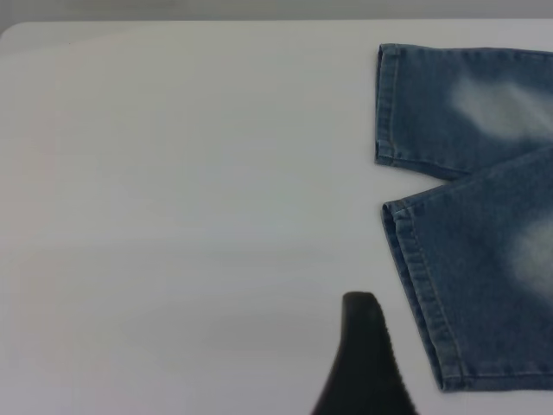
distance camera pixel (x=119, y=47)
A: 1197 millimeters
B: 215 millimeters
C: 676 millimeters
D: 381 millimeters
C
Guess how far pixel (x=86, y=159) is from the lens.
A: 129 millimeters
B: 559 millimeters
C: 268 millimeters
B
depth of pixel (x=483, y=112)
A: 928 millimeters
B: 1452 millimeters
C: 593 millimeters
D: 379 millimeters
C
